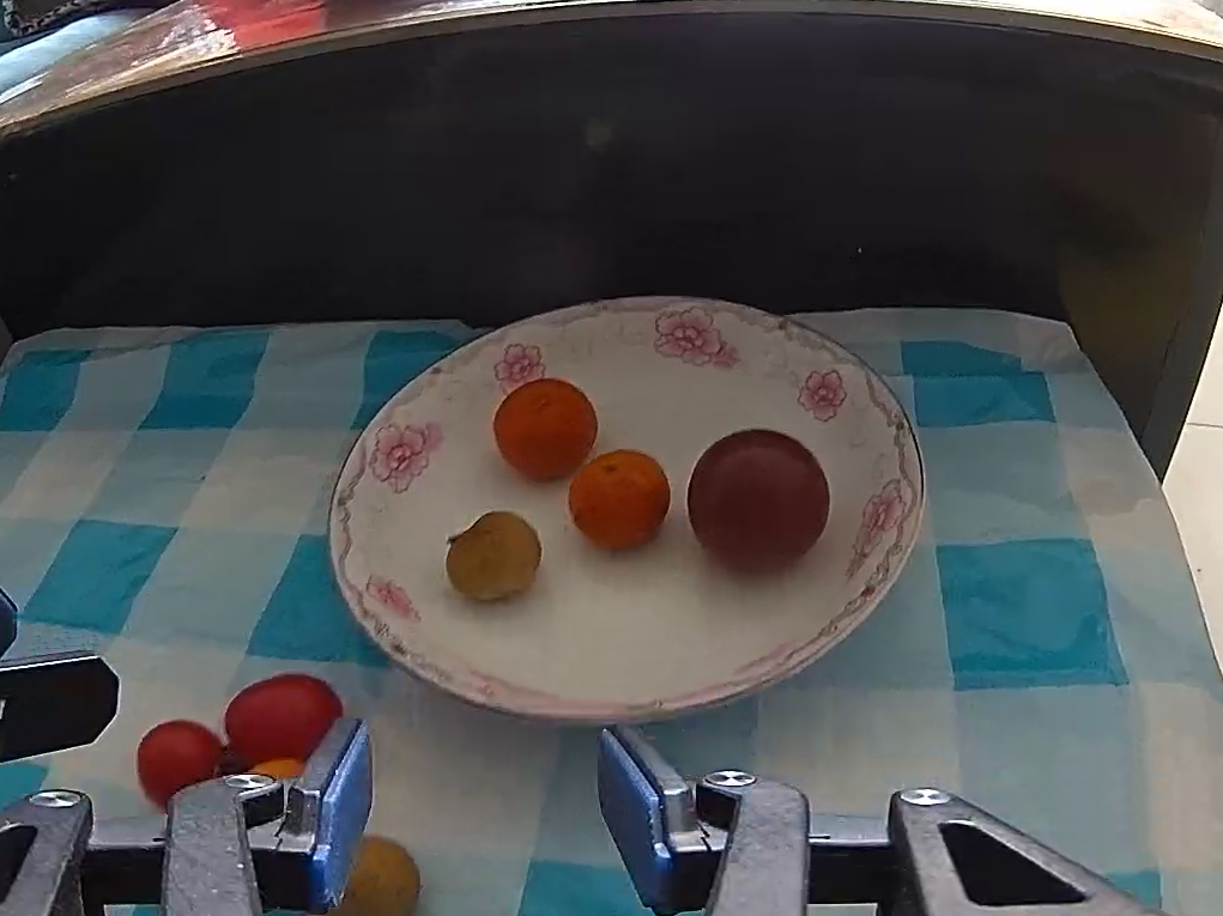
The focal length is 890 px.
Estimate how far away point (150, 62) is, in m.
0.345
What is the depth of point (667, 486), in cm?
26.3
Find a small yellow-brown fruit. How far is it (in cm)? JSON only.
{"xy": [492, 558], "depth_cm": 26.2}
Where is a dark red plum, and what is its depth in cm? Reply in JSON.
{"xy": [756, 501], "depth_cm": 23.9}
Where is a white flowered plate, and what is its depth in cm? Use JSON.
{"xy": [891, 450], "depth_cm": 24.6}
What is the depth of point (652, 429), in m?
0.307
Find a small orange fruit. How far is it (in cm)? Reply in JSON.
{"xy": [376, 884], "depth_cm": 20.2}
